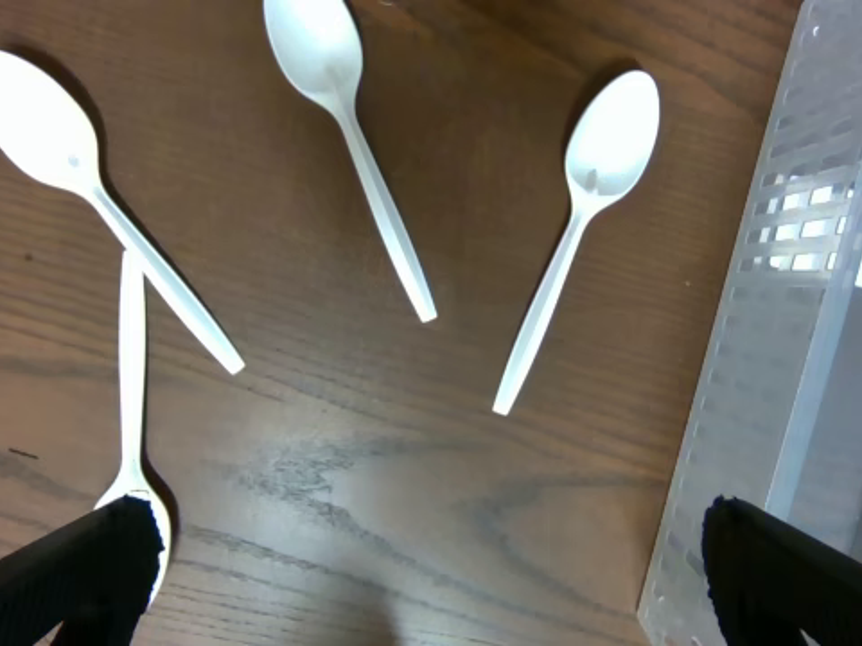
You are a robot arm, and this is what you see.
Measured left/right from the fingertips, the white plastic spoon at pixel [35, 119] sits 0.168 m left.
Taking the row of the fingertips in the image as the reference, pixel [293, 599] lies below it.
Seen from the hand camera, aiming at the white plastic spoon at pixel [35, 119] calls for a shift up.
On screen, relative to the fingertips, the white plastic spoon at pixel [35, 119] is higher.
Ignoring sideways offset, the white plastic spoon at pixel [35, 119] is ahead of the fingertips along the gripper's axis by 0.190 m.
